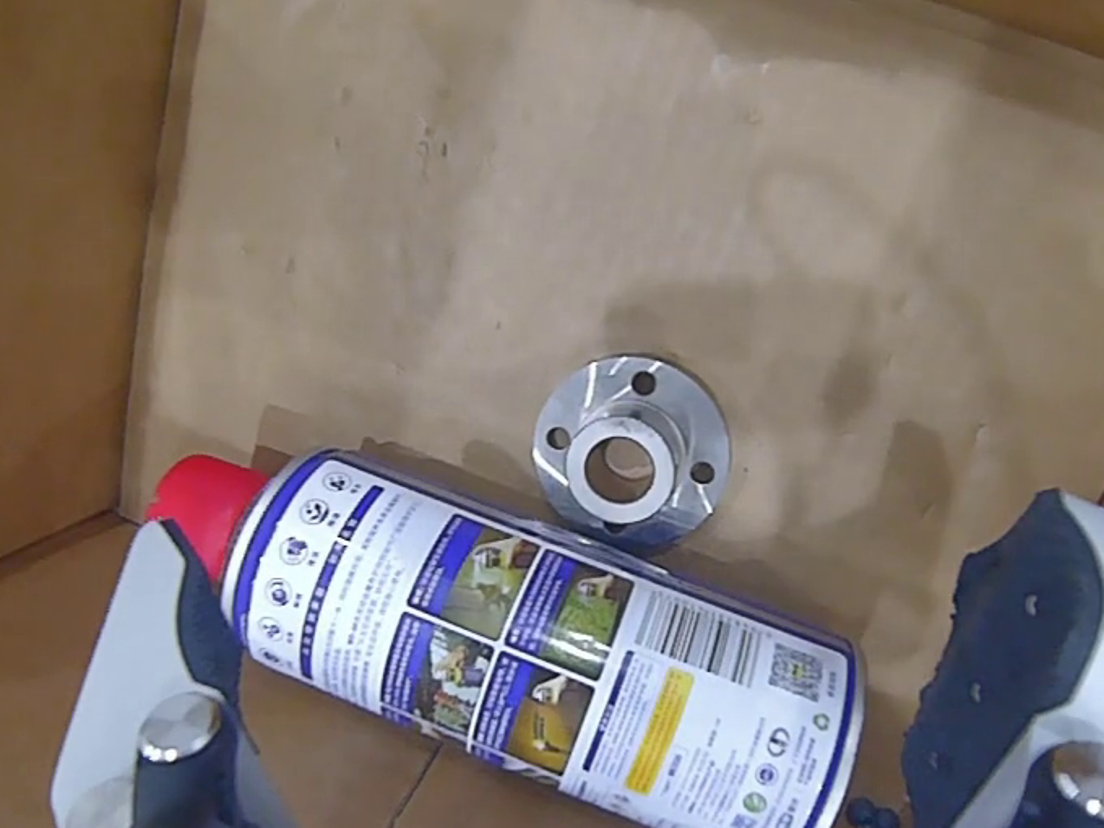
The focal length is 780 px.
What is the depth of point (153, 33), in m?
0.21
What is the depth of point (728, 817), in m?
0.18
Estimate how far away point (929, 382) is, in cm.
20.4
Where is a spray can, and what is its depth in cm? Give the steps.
Location: (541, 658)
Edge pixels: (237, 530), (850, 777)
Apparent size = √((850 − 237)² + (777 − 530)²) = 661 px
Physical size ≈ 15.9 cm
Distance from the camera = focal length × physical size / apparent size = 780 × 15.9 / 661 = 18.8 cm
